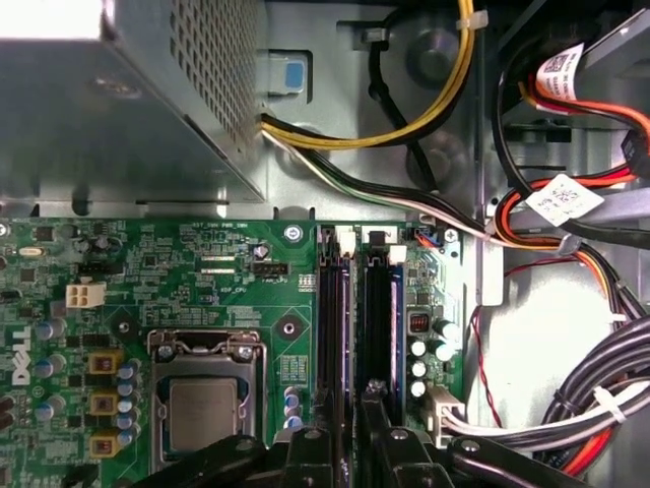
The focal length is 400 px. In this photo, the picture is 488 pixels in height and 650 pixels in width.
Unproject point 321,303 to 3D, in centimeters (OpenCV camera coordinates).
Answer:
(-0.1, 2.4, 18.1)

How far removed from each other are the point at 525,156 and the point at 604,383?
10.7 centimetres

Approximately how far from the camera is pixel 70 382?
0.595 feet

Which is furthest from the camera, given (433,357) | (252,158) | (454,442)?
(433,357)

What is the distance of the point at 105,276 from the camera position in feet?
0.598

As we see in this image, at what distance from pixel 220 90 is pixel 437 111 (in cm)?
7.7

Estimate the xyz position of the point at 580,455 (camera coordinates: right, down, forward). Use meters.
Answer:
(0.088, 0.071, 0.136)

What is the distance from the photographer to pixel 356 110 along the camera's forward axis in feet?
0.646

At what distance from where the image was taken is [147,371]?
180 mm

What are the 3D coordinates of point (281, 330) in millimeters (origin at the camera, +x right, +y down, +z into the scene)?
(-19, 37, 185)

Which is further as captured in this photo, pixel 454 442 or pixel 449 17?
pixel 449 17

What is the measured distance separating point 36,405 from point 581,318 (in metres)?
0.267

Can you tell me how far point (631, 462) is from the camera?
0.681ft

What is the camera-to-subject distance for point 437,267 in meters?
0.187

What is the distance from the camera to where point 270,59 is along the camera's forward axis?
195 millimetres

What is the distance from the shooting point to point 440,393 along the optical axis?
0.564ft

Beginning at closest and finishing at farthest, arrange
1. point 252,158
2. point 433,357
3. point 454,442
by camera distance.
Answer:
point 454,442 < point 252,158 < point 433,357

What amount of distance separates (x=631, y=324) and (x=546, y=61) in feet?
0.312

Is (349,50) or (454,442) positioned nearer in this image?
(454,442)

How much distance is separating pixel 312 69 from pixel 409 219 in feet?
0.287

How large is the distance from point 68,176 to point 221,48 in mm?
69

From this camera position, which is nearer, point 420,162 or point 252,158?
point 252,158

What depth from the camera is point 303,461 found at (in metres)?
0.088
